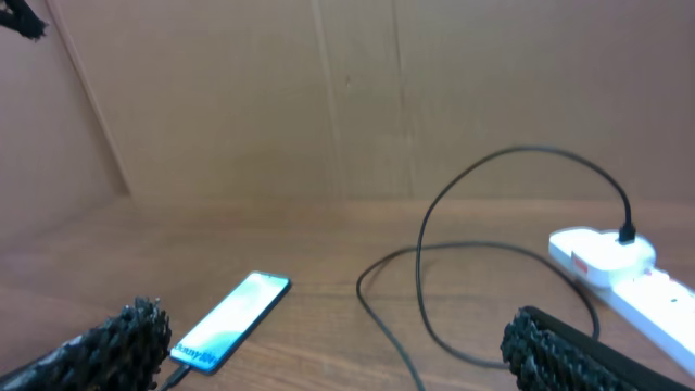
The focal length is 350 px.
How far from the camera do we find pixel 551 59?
50.8 cm

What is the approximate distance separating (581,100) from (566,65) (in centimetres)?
5.7

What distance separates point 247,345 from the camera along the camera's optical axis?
40.7cm

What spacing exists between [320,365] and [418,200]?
38.1 cm

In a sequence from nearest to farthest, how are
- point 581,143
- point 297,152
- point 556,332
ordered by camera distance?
point 556,332 < point 581,143 < point 297,152

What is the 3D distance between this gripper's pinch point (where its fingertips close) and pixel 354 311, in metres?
0.350

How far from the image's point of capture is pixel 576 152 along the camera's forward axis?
545 millimetres

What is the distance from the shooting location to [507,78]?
53.9cm

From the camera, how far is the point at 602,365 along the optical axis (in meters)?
0.065

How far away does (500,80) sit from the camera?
1.783 ft

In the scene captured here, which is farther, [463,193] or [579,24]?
[463,193]

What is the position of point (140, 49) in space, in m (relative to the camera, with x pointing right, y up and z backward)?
(-0.455, 0.323, -0.780)

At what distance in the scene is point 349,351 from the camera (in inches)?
14.74

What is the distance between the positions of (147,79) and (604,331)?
0.938m

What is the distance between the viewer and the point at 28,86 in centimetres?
84.0

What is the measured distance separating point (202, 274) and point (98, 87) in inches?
25.19

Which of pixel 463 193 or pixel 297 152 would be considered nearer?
pixel 463 193

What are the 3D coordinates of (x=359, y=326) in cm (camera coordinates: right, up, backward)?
(1.8, -15.2, -40.4)

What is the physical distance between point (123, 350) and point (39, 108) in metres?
1.081

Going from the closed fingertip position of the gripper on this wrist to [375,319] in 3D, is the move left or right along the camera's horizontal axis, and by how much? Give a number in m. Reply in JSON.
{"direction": "right", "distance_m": 0.036}

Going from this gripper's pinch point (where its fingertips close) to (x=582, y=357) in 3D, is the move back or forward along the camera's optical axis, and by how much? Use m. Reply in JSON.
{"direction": "back", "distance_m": 0.025}

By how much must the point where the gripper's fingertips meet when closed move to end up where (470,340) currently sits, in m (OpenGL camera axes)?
(0.130, -0.115, -0.264)

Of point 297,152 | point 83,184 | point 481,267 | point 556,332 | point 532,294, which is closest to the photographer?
point 556,332

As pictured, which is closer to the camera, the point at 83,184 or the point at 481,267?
the point at 481,267

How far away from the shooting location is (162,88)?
80.2 centimetres

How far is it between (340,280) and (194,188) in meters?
0.570

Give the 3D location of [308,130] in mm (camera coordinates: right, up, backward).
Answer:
(-71, 126, -707)
